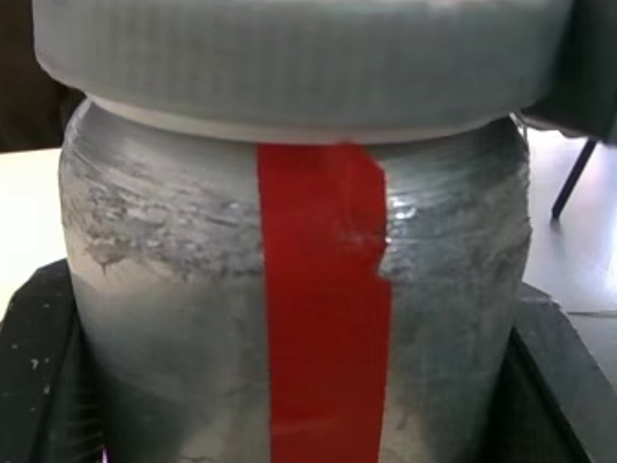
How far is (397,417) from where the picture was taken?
0.215ft

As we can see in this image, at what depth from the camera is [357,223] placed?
0.058 metres

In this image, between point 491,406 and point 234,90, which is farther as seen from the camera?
point 491,406

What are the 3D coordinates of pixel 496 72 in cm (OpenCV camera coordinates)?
(1.4, -1.2, 5.8)

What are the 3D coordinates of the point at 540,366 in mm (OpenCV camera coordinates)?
(22, 13, 71)

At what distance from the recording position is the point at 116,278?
0.205ft

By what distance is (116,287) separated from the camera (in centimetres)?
6.3

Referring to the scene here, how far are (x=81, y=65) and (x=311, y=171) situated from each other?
2.1cm

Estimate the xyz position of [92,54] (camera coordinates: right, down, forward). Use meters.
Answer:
(-0.017, -0.014, 0.056)

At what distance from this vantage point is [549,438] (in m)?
0.066

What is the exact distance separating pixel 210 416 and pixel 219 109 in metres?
0.028

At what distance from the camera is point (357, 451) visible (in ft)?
0.216

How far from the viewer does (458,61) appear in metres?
0.056

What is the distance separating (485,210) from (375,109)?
0.015 m

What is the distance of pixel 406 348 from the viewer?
63 mm

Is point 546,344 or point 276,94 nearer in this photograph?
point 276,94

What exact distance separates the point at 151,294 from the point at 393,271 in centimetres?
2.0

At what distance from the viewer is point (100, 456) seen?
7.8 centimetres
